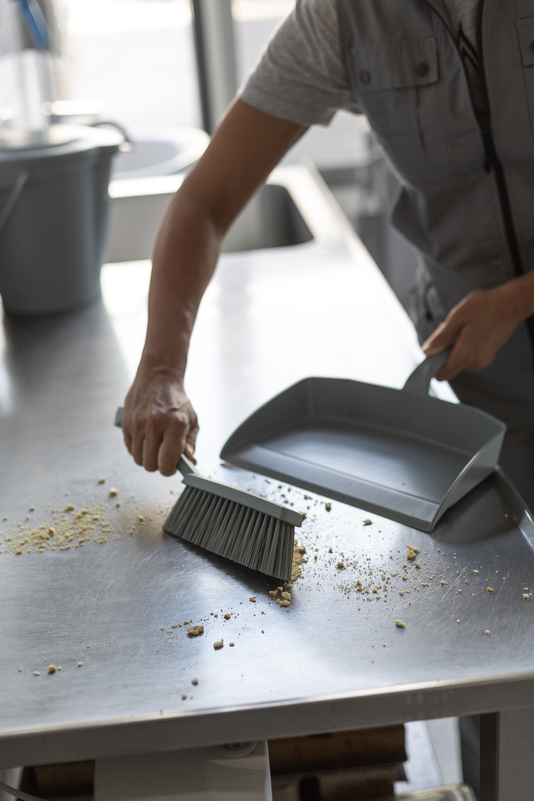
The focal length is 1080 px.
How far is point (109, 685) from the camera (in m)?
0.973
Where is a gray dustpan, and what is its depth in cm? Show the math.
Pixel: (372, 445)
Endpoints: (233, 435), (497, 454)
Apparent size = sqrt((497 - 233)**2 + (454 - 435)**2) = 265 px
Real size ~ 30.7 cm
Distance from the camera = focal length * real size / apparent size = 1080 * 30.7 / 265 = 125.1 cm
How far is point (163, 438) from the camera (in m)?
1.176
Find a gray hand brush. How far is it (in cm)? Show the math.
Pixel: (232, 521)
Endpoints: (115, 424), (291, 558)
Apparent size = sqrt((291 - 115)**2 + (558 - 424)**2) = 221 px
Real size ~ 22.7 cm
Distance from the camera = focal length * real size / apparent size = 1080 * 22.7 / 221 = 110.9 cm
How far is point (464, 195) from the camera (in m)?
1.389
